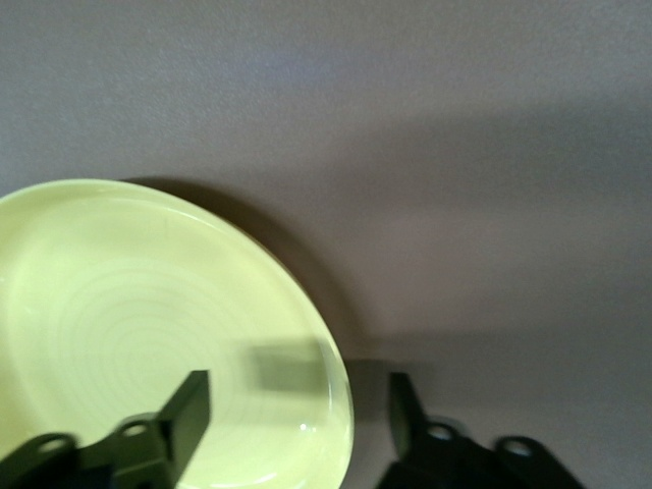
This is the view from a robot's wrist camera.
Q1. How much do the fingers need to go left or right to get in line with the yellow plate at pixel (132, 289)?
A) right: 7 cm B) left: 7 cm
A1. B

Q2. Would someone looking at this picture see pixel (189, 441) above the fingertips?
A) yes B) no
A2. B

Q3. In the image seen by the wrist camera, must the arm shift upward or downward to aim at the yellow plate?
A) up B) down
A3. A

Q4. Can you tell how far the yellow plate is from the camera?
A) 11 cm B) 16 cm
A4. B

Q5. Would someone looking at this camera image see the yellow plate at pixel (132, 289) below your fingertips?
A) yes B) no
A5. B

